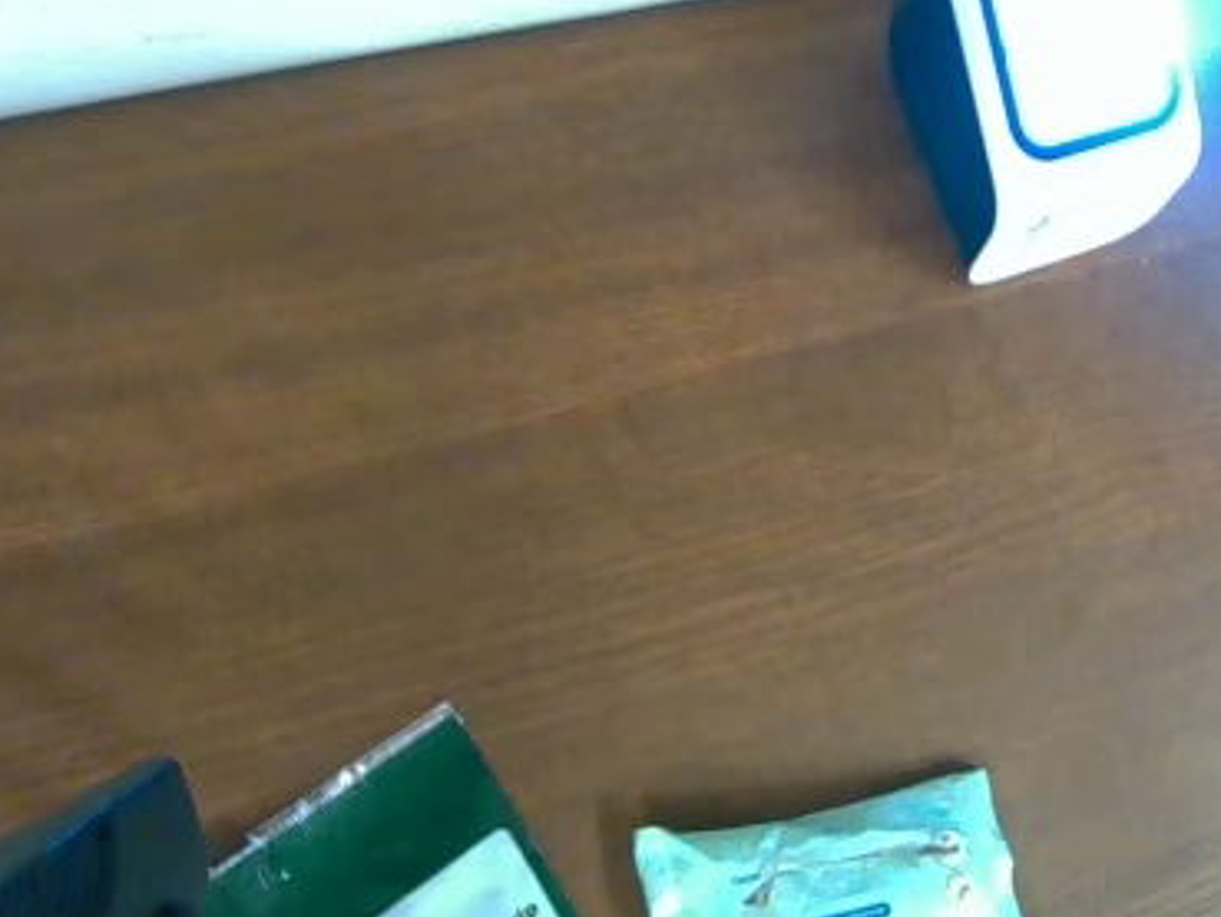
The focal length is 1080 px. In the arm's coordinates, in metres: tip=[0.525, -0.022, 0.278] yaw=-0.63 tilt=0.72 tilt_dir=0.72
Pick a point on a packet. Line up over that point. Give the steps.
Packet: pixel (835, 915)
Going straight down, the gripper lands at: (581, 724)
Gap right in the picture ≈ 0.080 m
Gap up in the picture ≈ -0.058 m
Picture right, in the arm's axes = (cos(yaw), sin(yaw)) = (cos(-0.63), sin(-0.63)) = (0.808, -0.589)
Picture up, in the arm's axes = (-sin(yaw), cos(yaw)) = (0.589, 0.808)
Move = gap right · picture right + gap up · picture up = 0.080 · (0.808, -0.589) + (-0.058) · (0.589, 0.808) = (0.030, -0.094) m
Goal = tip + move = (0.525, -0.022) + (0.030, -0.094) = (0.555, -0.116) m
Length of the move = √(0.030² + (-0.094)²) = 0.099 m
Lined up already (within 0.02 m)? 0.099 ≥ 0.02, so no
